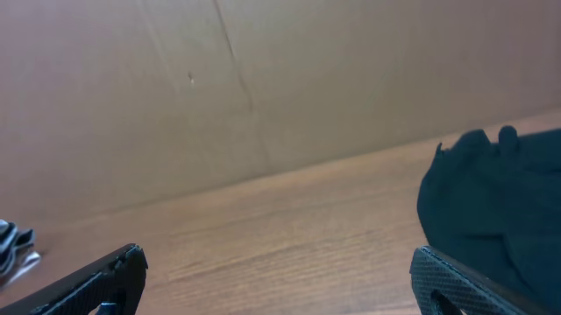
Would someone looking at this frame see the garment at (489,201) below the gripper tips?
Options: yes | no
no
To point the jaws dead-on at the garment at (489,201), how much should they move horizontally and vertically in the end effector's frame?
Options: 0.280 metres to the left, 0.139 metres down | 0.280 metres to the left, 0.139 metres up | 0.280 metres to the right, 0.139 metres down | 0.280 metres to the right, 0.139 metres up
0.280 metres to the right, 0.139 metres down
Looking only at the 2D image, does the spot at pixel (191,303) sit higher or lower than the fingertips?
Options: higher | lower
lower
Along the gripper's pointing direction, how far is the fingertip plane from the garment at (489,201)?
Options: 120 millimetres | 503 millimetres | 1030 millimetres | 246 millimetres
246 millimetres
